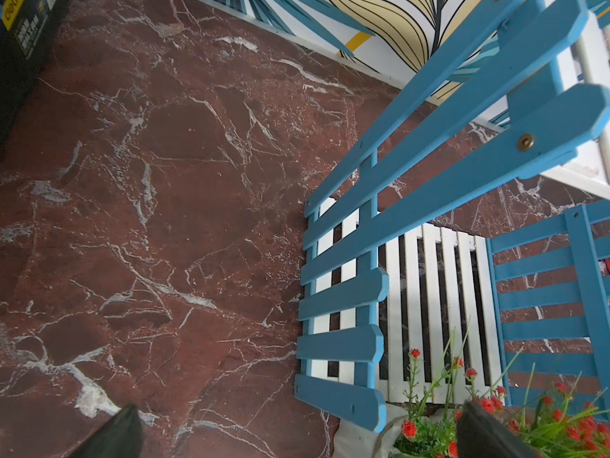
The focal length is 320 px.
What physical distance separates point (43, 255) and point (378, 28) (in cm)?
50.0

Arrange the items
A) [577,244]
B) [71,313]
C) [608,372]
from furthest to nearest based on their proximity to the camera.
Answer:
[577,244] > [608,372] > [71,313]

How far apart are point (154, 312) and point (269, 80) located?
30.9cm

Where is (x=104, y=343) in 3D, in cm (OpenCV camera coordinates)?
(-17.9, 9.6, 28.1)

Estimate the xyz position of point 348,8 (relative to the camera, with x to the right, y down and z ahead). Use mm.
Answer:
(61, -293, 462)

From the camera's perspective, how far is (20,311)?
265 millimetres

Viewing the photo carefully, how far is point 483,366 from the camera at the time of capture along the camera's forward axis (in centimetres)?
42.3

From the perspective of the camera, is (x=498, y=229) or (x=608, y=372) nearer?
(x=608, y=372)

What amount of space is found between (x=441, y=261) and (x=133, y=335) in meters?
0.384

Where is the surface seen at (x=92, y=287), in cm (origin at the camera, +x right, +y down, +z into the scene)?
(-19.6, 5.0, 29.0)

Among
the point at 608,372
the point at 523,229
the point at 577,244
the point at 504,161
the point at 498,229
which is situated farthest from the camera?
the point at 498,229

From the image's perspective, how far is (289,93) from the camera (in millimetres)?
442

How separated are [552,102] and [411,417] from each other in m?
0.243

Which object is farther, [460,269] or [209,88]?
[460,269]

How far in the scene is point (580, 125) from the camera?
11.6 centimetres

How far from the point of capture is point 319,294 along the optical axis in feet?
1.002

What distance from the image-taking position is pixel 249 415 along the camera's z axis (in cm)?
30.9

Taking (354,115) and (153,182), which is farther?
(354,115)

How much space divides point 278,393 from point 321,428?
5.9 cm

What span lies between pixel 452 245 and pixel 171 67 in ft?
1.392

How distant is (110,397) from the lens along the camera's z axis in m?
0.272

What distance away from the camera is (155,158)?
0.346 meters

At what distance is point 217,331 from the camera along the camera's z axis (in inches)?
12.60
